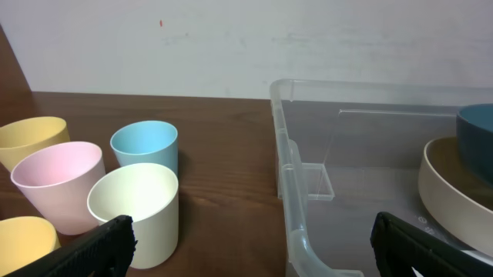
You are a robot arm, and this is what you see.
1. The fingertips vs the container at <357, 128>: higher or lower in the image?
lower
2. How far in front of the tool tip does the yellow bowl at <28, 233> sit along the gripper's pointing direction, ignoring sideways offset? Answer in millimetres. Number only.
75
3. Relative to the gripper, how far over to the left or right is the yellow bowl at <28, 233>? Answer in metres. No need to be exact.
left: 0.18
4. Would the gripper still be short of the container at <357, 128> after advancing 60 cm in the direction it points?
no
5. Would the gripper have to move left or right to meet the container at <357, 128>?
right
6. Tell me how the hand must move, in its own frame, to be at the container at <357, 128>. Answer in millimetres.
right: 153, down: 68, forward: 251
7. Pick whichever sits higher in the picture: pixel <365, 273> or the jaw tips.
the jaw tips
